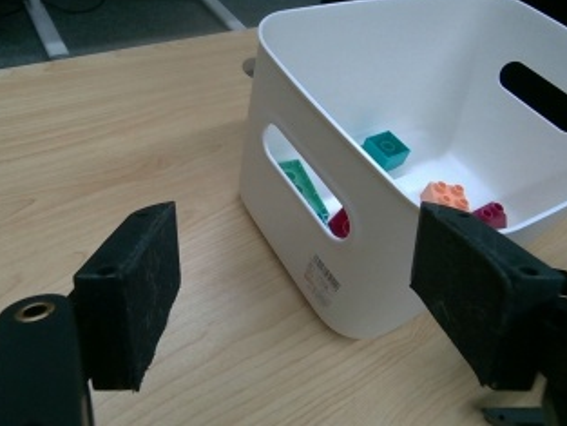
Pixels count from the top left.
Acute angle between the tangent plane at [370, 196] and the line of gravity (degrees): 3
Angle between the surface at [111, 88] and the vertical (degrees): 90
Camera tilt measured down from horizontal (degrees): 51
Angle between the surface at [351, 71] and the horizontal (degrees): 88
